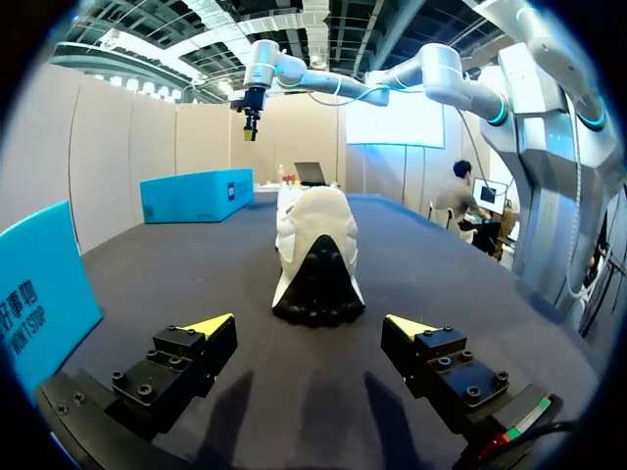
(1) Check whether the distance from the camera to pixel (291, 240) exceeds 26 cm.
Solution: no
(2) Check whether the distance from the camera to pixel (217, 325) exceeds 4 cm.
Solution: yes
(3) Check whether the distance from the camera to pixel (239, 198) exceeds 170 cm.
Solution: no
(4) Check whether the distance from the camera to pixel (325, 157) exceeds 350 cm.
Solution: no
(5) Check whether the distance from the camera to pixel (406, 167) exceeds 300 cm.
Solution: no
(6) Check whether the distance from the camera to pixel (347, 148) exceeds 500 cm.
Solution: no
